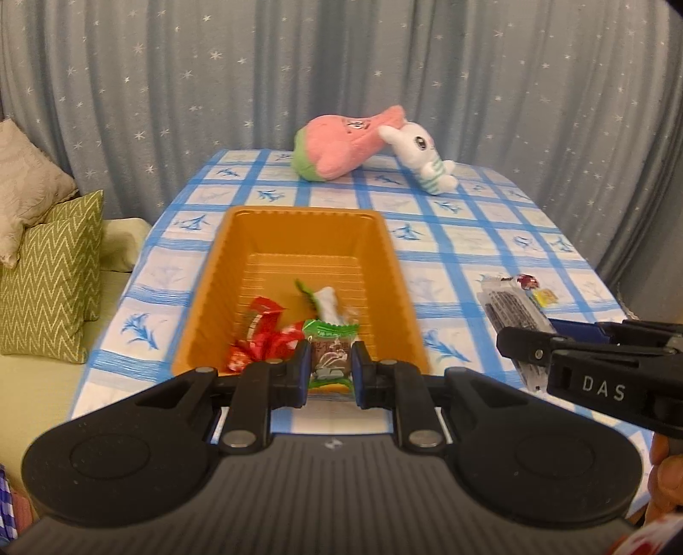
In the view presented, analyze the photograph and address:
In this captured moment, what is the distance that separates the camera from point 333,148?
1.873ft

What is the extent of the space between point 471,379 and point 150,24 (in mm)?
981

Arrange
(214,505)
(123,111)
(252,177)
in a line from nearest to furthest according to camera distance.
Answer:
(214,505) < (252,177) < (123,111)

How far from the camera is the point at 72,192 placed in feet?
2.640

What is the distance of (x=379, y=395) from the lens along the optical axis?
0.311ft

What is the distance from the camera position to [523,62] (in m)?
0.660

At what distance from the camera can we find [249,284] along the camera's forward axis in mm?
404

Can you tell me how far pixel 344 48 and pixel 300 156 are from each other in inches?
16.11

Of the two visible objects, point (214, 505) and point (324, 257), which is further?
point (324, 257)

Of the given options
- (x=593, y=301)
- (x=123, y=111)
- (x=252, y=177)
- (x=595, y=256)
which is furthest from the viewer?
(x=595, y=256)

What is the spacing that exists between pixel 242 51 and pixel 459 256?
0.706m

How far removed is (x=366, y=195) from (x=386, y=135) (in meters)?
0.126

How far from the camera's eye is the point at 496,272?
18.14 inches

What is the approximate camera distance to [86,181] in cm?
82.6

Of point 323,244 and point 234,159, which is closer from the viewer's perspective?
point 323,244

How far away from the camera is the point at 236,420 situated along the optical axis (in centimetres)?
6.6

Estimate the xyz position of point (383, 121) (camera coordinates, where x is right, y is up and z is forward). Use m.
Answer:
(0.101, 0.295, 0.577)

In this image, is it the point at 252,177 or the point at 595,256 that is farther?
the point at 595,256

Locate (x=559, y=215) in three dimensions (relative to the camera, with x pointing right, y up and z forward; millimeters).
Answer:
(926, 222, 1049)

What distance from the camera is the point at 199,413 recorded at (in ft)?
0.243

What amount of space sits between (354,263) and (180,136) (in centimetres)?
69.6

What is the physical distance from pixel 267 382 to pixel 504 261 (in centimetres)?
50.6

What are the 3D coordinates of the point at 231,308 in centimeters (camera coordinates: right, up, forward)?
(-11.7, -4.4, 35.3)
